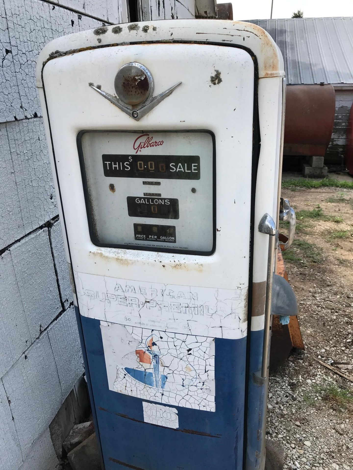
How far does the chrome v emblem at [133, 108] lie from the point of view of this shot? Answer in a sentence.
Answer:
From where the picture was taken, the chrome v emblem at [133, 108] is about 1.481 metres away.
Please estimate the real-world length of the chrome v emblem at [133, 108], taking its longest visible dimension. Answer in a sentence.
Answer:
Along its longest axis, the chrome v emblem at [133, 108] measures 0.244 metres.
